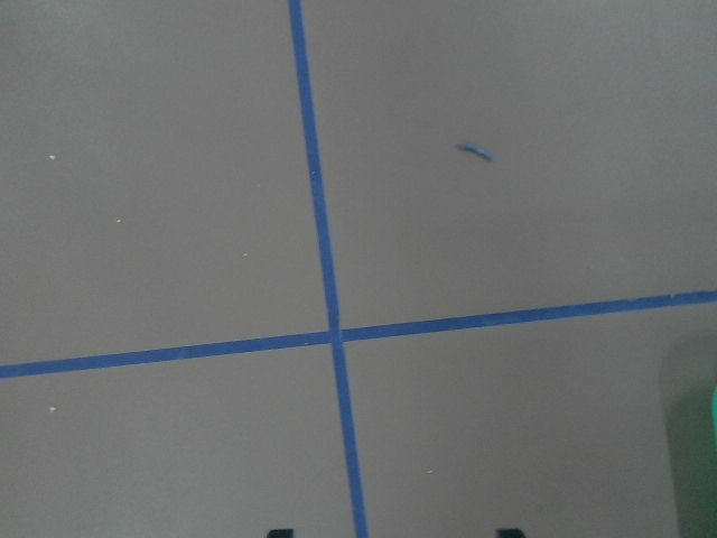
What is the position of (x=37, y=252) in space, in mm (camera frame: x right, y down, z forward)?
(-250, -15, 404)

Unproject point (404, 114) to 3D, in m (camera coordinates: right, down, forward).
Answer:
(0.036, -0.124, 0.411)

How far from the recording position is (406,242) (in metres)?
0.408

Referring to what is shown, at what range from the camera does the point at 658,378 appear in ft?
1.325

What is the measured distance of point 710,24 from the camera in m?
0.415

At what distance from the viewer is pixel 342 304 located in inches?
15.91

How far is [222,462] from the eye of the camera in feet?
1.304

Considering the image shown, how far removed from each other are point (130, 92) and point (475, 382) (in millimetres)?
351

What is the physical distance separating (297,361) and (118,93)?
25.2cm

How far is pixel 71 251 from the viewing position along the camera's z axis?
0.404 m

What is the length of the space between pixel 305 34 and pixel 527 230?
9.19 inches

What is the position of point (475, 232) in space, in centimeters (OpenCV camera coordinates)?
(9.1, -3.1, 40.9)

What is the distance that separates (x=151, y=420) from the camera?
39.8cm

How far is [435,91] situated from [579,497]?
1.099 ft

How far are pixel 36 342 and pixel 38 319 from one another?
0.057 feet

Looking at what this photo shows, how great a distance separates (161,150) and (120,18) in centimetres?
11.1

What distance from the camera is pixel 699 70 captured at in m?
0.414

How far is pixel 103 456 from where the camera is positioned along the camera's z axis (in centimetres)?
39.8
